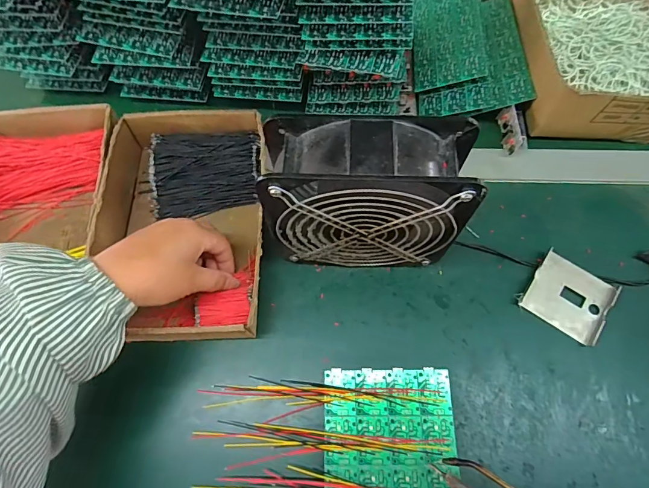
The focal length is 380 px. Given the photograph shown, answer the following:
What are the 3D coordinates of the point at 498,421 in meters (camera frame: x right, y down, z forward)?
(0.145, 0.148, 0.319)

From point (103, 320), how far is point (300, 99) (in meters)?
0.316

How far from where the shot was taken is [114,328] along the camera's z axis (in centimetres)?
26.2

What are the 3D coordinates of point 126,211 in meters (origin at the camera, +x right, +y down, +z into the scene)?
(-0.205, -0.033, 0.395)

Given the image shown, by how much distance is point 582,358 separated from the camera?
13.32 inches

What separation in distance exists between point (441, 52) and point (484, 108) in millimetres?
94

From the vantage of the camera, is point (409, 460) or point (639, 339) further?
point (639, 339)

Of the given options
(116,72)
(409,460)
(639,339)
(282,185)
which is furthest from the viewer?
(116,72)

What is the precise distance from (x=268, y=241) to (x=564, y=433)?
0.305m

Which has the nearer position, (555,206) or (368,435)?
(368,435)

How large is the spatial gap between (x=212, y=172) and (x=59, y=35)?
22.7 cm

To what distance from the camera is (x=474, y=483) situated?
0.994 feet

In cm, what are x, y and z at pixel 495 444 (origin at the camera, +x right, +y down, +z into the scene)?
(14.0, 16.4, 31.3)

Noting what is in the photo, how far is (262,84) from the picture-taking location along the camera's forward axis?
1.456ft

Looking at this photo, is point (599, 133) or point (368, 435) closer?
point (368, 435)

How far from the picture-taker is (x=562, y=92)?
382mm

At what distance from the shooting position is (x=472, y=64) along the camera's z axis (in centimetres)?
43.4

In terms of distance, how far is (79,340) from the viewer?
0.794 ft

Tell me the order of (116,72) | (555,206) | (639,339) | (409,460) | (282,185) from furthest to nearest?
(116,72) > (555,206) > (639,339) > (409,460) > (282,185)

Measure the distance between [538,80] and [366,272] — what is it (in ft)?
0.926

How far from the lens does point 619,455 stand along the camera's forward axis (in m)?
0.308

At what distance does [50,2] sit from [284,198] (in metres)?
0.354

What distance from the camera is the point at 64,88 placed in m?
0.488
